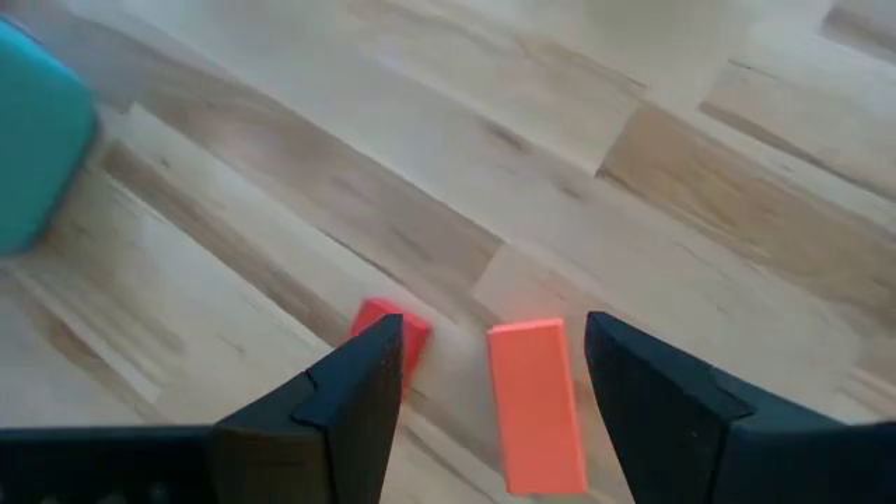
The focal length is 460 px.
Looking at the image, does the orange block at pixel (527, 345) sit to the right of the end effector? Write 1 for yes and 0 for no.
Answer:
1
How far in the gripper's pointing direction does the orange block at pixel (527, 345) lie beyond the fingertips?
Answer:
5 centimetres
